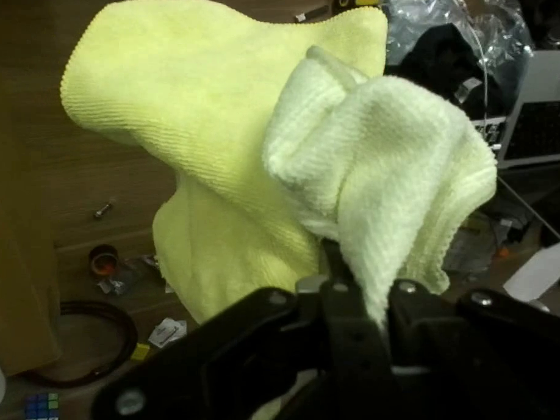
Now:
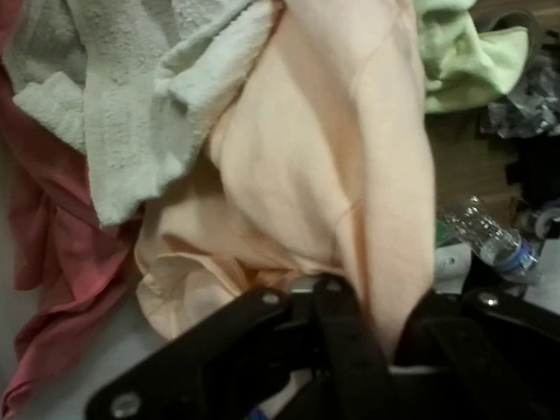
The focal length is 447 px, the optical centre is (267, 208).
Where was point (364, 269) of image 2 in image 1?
moved
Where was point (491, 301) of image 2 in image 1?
on the gripper
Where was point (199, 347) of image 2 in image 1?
on the gripper
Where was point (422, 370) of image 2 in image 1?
on the gripper
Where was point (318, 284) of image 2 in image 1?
on the gripper
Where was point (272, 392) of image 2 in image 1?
on the gripper
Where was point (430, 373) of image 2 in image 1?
on the gripper
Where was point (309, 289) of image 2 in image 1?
on the gripper
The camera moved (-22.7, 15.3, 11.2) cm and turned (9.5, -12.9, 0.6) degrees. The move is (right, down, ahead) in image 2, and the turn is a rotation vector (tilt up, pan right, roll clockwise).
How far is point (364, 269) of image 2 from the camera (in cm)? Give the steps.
Same point in image 1: it moved, so can't triangulate
Depth ≈ 12.9 cm
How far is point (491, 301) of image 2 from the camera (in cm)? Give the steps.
Same point in image 1: it moves with the camera, so can't triangulate
Depth ≈ 11.8 cm
